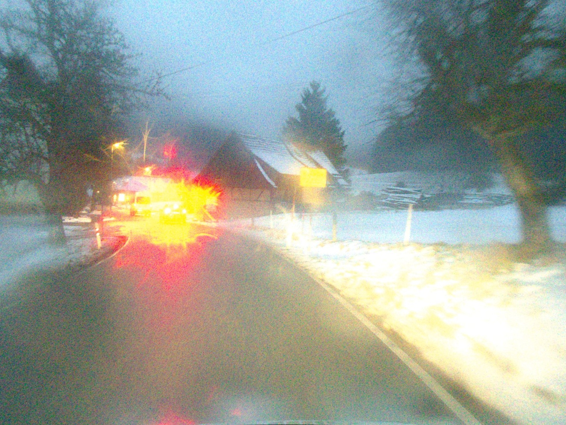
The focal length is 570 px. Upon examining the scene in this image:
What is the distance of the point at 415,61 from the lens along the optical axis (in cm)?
941

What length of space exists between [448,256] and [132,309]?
249 inches

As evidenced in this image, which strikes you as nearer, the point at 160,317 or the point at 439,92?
the point at 160,317

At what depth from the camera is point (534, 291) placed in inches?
282

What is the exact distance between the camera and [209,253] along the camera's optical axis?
18970 millimetres

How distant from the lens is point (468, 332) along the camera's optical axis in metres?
6.28

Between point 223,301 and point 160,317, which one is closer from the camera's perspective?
point 160,317

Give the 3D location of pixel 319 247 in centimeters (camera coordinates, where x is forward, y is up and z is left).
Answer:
(2057, -118, -131)

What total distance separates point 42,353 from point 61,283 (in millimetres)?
6260

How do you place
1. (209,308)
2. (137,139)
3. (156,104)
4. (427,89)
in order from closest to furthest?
(209,308)
(427,89)
(156,104)
(137,139)

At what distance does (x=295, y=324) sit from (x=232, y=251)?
12.0 meters

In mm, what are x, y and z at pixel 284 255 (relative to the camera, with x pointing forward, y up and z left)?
(18197, -1310, -42)

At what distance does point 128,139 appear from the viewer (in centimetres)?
2952

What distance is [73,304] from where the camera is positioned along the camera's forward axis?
374 inches

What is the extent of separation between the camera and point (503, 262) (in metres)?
8.92

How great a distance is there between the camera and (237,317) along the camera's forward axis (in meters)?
8.23

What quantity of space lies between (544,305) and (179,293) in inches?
248

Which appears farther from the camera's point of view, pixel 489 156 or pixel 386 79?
pixel 386 79

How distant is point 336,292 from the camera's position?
34.7 feet

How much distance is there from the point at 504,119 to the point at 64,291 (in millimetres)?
8407

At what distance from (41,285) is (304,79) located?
11342mm

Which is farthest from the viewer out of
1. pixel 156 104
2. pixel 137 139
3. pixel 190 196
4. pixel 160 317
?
pixel 190 196

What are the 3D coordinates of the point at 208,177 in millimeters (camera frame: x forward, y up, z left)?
(57911, 3382, 7528)
